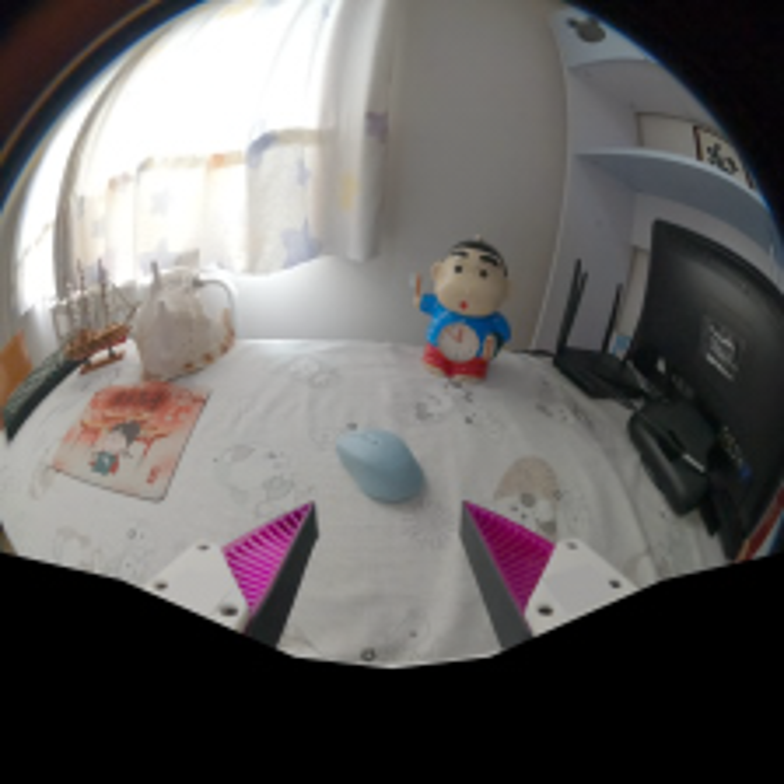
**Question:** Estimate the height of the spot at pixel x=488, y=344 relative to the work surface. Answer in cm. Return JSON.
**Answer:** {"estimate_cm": 7.0}

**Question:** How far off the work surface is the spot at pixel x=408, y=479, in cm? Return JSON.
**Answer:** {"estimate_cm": 2.1}

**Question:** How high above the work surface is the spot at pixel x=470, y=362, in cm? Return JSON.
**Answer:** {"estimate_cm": 3.2}

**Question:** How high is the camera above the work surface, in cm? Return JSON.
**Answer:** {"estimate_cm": 24.9}

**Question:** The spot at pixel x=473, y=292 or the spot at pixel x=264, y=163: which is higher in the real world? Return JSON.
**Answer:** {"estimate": "spot at pixel x=264, y=163"}

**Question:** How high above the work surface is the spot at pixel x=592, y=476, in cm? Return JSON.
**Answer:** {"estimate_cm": 0.0}

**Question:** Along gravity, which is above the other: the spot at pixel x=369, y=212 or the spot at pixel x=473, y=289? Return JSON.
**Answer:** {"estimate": "spot at pixel x=369, y=212"}

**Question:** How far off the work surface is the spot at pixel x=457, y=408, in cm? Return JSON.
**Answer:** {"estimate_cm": 0.0}

